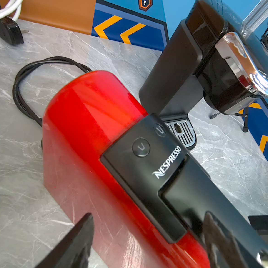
- Gripper-to-red coffee machine at (87, 132) alignment offset, please.
- left: 4.3 centimetres / up: 4.1 centimetres
- Forward distance along the gripper's axis, fingertips to the red coffee machine at (87, 132)?
- 3.3 centimetres
